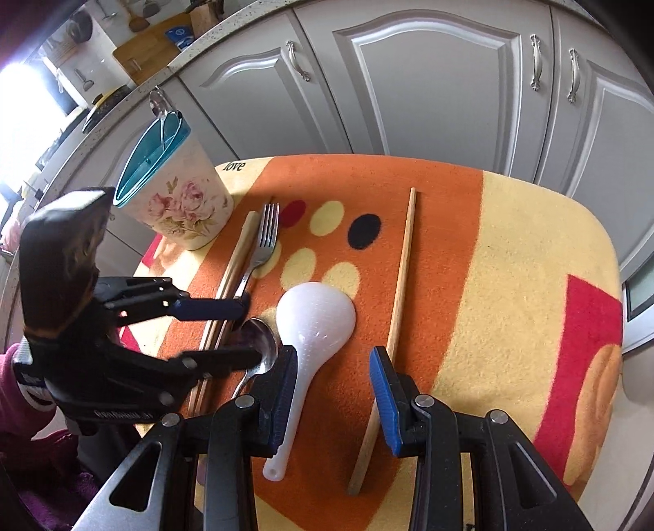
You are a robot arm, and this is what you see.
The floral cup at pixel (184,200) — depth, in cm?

21.2 cm.

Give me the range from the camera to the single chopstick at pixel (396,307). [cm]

16.0 cm.

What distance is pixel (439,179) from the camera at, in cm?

20.1 cm.

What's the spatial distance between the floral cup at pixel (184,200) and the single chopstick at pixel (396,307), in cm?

22.2 cm.

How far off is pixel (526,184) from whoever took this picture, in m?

0.168 m.

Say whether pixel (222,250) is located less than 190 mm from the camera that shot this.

No.

